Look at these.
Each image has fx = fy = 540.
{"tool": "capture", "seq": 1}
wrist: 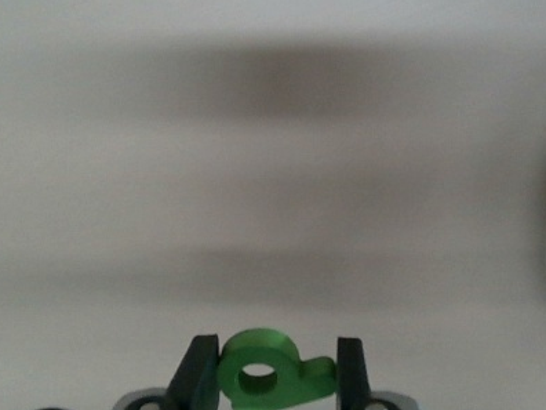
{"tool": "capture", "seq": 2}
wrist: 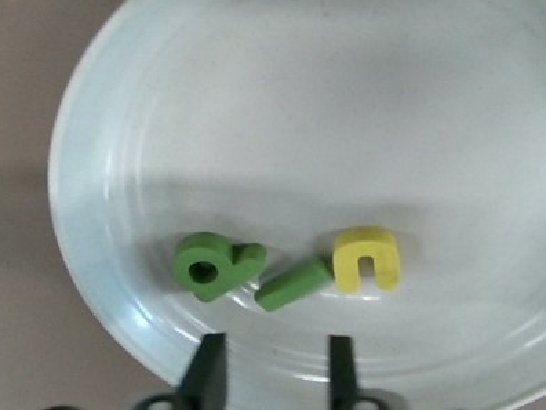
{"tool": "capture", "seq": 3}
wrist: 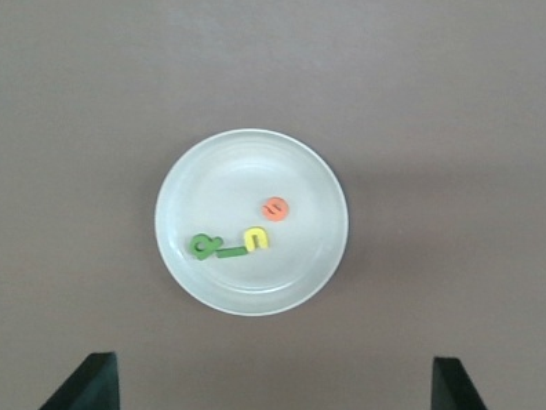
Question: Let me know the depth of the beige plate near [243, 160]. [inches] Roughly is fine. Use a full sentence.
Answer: The beige plate near [243, 160] has a depth from the camera of 22 inches.

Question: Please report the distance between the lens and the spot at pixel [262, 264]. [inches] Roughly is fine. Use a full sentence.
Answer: The spot at pixel [262, 264] appears at a camera distance of 23 inches.

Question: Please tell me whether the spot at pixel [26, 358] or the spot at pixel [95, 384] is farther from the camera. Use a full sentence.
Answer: Seen from the camera, of the spot at pixel [26, 358] and the spot at pixel [95, 384] the further one is the spot at pixel [26, 358].

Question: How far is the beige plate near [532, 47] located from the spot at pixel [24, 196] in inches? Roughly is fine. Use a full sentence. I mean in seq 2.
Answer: The Euclidean distance from the beige plate near [532, 47] to the spot at pixel [24, 196] measures 7 inches.

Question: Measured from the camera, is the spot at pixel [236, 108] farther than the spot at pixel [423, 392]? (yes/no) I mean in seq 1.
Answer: no

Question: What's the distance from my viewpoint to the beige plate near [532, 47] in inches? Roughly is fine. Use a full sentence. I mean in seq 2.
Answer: The estimated depth of the beige plate near [532, 47] from the camera is 6 inches.

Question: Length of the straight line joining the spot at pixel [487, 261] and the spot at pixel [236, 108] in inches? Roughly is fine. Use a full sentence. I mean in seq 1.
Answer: The spot at pixel [236, 108] lies at a distance from the spot at pixel [487, 261] of about 5 inches.

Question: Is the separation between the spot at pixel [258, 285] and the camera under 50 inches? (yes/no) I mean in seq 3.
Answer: yes

